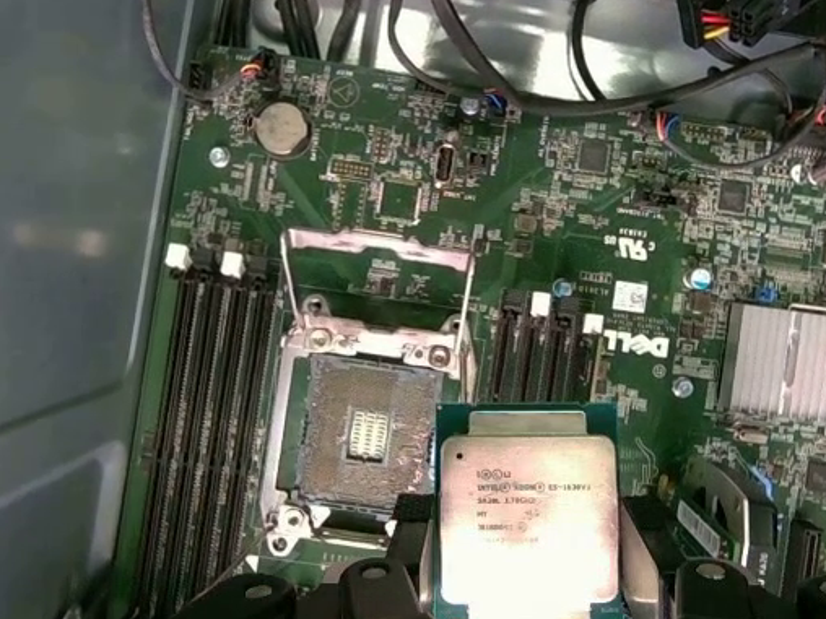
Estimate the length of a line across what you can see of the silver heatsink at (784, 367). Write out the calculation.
Actual size: about 4.2 cm
Opposite edges: (778, 418), (792, 310)
Size in pixels = sqrt((792 - 778)^2 + (418 - 310)^2) = 109 px
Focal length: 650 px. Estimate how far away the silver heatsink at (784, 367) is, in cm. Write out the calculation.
Depth = focal length * actual size / size in pixels = 650 * 4.2 / 109 = 25.0 cm
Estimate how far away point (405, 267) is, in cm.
25.4
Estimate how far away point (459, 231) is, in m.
0.26
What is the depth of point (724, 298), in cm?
25.7
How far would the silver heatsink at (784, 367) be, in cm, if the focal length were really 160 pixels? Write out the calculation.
Depth = focal length * actual size / size in pixels = 160 * 4.2 / 109 = 6.2 cm
